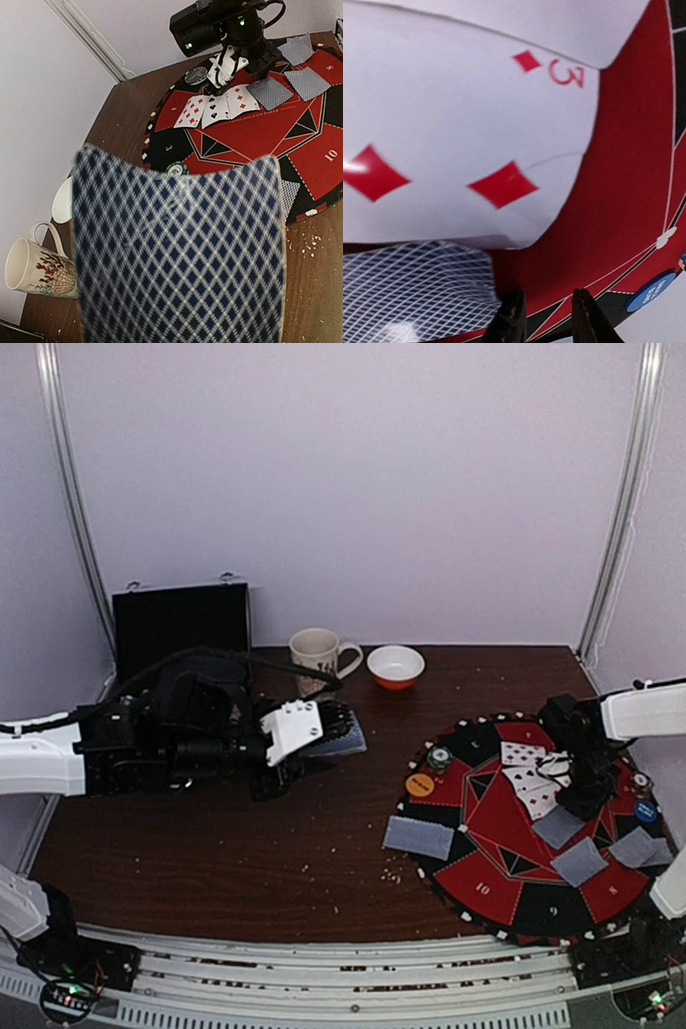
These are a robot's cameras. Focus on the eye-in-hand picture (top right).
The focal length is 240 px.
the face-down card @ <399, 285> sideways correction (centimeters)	left: 4.7
